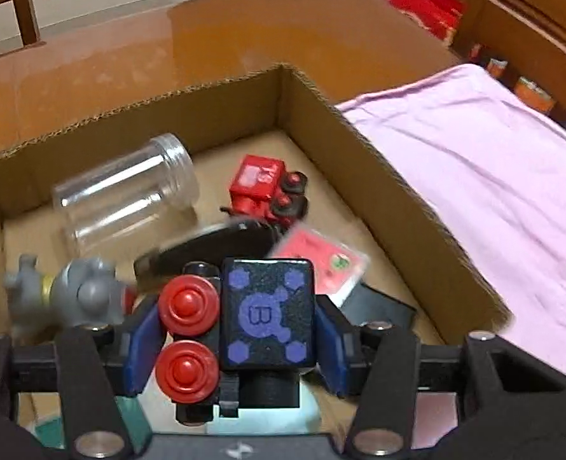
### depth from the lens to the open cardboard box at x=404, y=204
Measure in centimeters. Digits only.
27.9

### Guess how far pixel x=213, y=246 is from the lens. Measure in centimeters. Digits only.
27.7

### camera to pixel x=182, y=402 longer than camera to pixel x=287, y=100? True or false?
False

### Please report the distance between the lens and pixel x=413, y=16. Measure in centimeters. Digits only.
153.4

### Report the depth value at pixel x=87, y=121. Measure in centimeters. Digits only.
29.4

